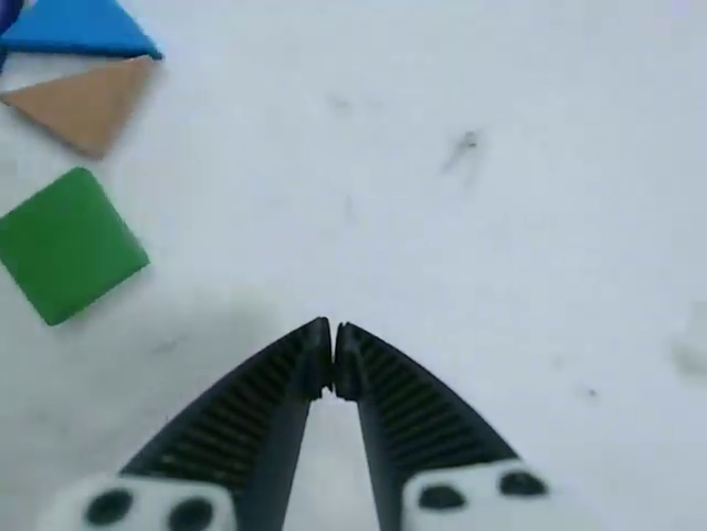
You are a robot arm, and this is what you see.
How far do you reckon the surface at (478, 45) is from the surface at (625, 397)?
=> Roughly 13.0 cm in a straight line.
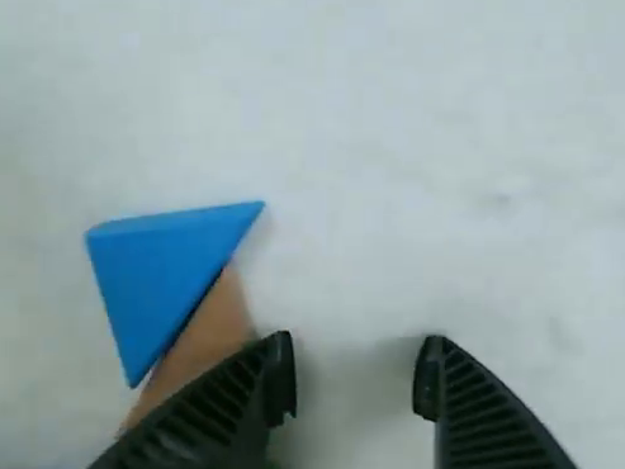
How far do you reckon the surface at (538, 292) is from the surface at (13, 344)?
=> Roughly 11.5 cm in a straight line.
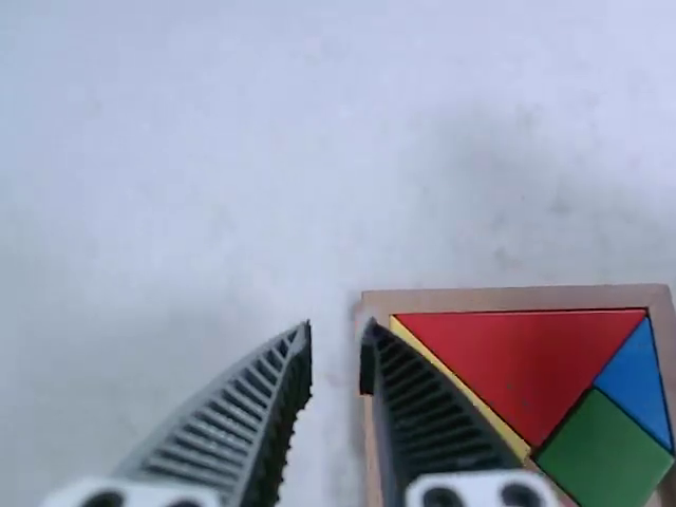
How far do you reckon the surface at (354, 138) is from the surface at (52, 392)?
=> Roughly 15.7 cm in a straight line.
